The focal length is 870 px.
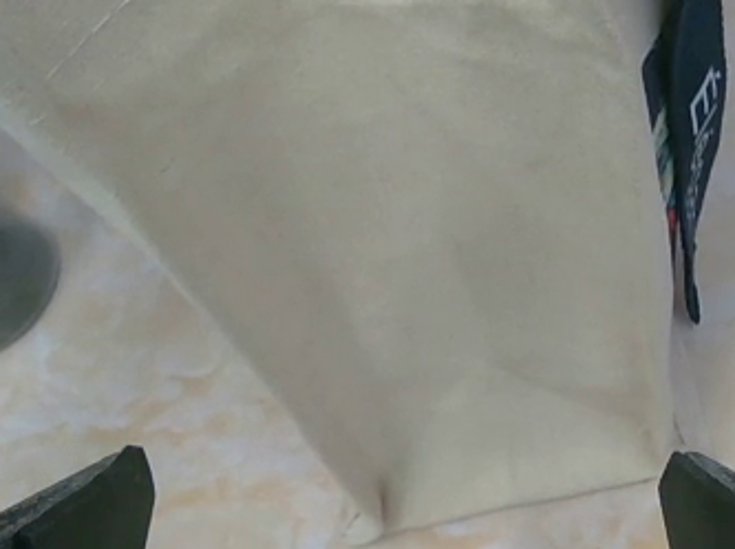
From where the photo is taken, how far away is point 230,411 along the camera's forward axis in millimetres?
391

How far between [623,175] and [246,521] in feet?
0.765

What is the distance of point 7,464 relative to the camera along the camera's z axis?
1.346ft

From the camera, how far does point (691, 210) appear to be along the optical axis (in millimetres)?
304

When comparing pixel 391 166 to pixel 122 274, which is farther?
pixel 122 274

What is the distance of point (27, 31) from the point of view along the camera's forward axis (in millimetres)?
164

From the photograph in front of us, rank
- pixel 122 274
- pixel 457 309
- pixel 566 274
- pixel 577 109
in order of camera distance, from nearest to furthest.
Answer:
pixel 577 109 → pixel 566 274 → pixel 457 309 → pixel 122 274

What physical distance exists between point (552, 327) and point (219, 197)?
118 millimetres

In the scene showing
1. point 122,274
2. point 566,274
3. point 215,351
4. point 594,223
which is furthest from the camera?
point 122,274

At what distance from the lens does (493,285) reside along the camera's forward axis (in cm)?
26.6

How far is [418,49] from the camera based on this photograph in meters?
0.201

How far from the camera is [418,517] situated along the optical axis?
13.13 inches

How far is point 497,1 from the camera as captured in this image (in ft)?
0.580

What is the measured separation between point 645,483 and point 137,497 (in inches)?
9.14

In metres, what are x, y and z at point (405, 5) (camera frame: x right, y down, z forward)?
(0.008, -0.058, 0.192)

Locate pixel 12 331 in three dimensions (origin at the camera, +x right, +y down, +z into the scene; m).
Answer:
(-0.179, 0.030, 0.448)

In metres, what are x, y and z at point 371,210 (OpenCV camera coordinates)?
(0.002, -0.018, 0.245)

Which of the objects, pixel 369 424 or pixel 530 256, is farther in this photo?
pixel 369 424

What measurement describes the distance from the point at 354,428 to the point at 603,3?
0.184m

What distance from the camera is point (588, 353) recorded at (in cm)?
27.9

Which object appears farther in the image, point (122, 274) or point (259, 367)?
point (122, 274)

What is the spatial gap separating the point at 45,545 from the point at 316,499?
10.08 inches

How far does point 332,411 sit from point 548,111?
5.28 inches
